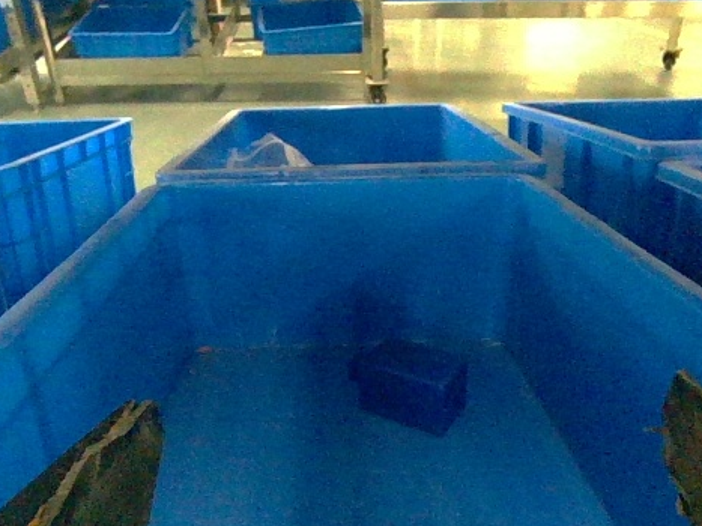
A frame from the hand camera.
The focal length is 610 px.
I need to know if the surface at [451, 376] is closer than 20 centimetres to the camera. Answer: Nope.
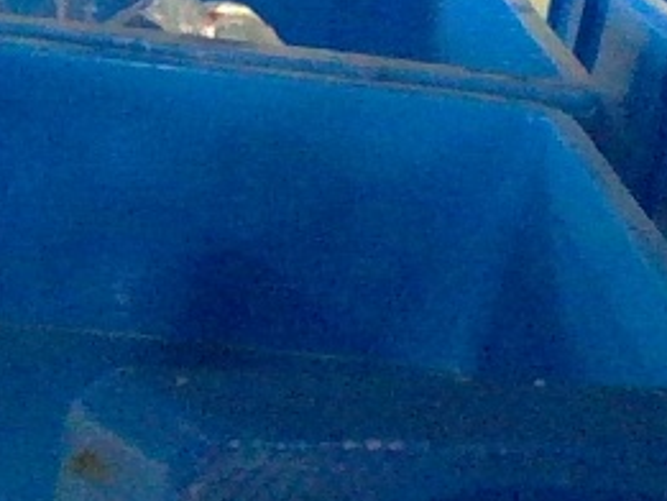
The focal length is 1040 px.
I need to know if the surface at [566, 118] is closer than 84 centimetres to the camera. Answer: Yep.
